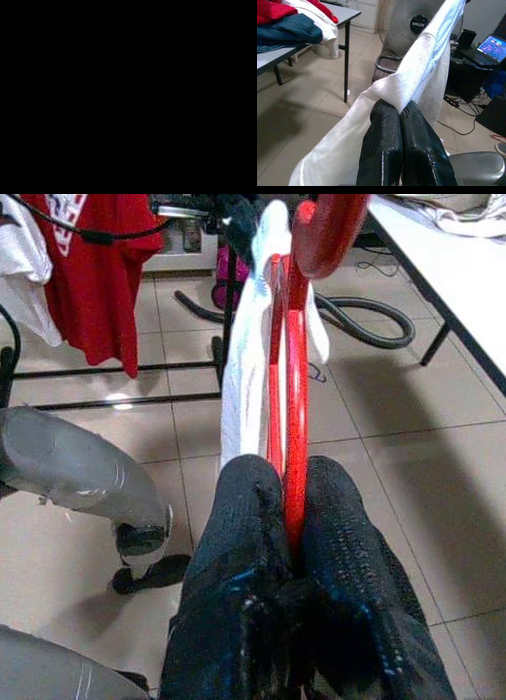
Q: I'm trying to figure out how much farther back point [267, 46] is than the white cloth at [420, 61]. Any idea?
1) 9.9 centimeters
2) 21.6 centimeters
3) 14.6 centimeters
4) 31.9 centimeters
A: 4) 31.9 centimeters
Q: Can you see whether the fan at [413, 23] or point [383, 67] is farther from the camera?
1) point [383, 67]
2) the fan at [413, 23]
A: 1) point [383, 67]
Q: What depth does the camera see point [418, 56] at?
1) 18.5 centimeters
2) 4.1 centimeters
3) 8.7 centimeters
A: 3) 8.7 centimeters
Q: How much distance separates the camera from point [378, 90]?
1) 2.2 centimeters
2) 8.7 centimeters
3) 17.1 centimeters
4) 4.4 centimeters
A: 2) 8.7 centimeters
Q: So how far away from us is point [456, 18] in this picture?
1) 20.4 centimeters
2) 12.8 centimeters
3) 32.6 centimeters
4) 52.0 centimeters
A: 2) 12.8 centimeters
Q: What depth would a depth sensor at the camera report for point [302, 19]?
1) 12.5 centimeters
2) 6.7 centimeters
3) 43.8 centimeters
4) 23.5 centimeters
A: 3) 43.8 centimeters
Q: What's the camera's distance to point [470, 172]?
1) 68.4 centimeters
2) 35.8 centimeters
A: 2) 35.8 centimeters
